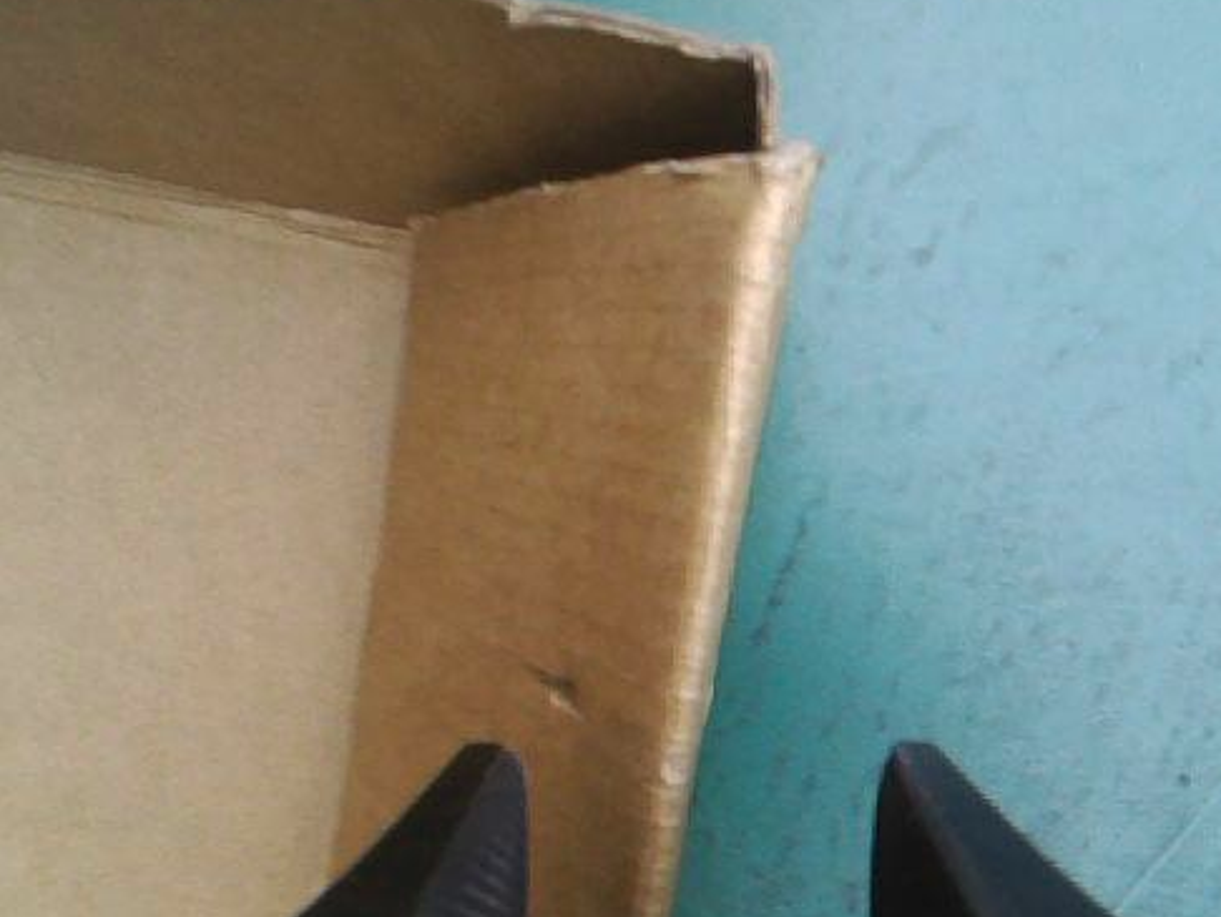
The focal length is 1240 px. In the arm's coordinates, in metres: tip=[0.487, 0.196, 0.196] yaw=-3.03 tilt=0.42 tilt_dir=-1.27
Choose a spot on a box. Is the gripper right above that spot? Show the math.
Box: at (332, 302)
Going straight down, the gripper lands at: (697, 815)
Offset right in the picture ≈ -0.075 m
Offset up in the picture ≈ 0.074 m
Picture right, in the arm's axes = (cos(yaw), sin(yaw)) = (cos(-3.03), sin(-3.03)) = (-0.994, -0.111)
Picture up, in the arm's axes = (-sin(yaw), cos(yaw)) = (0.111, -0.994)
Move = offset right · picture right + offset up · picture up = -0.075 · (-0.994, -0.111) + 0.074 · (0.111, -0.994) = (0.083, -0.065) m
Target = tip + move = (0.487, 0.196) + (0.083, -0.065) = (0.570, 0.131) m
Distance to move = √(0.083² + (-0.065)²) = 0.105 m
Lined up (within 0.02 m)? 0.105 ≥ 0.02, so no
